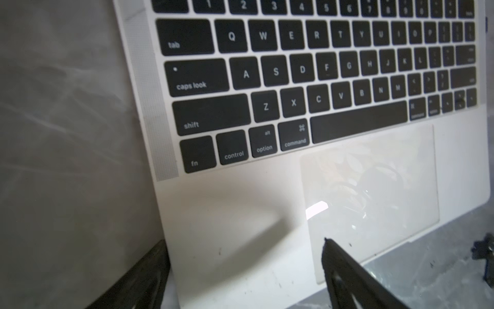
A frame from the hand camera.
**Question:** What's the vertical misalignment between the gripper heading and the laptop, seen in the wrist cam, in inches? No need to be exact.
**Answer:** up by 2 inches

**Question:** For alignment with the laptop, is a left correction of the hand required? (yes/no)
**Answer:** no

